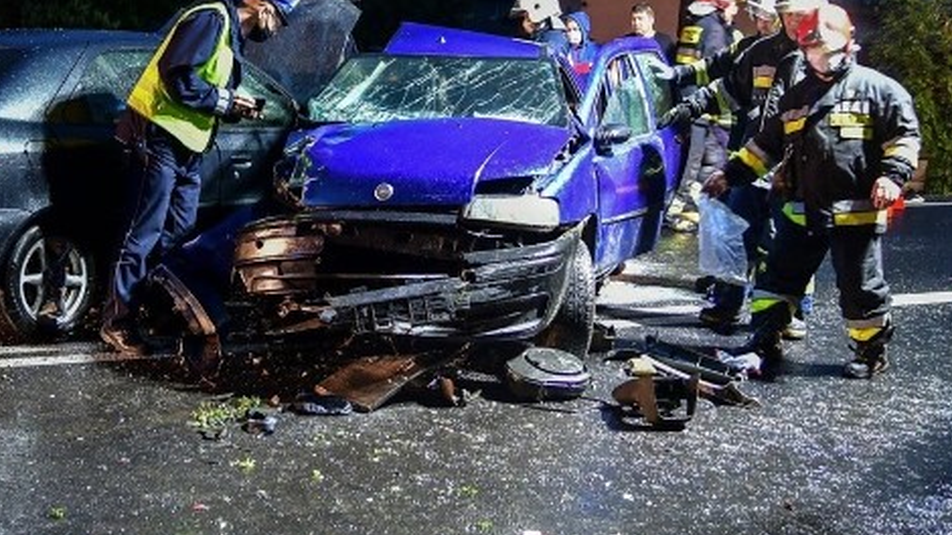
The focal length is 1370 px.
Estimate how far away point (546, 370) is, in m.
6.215
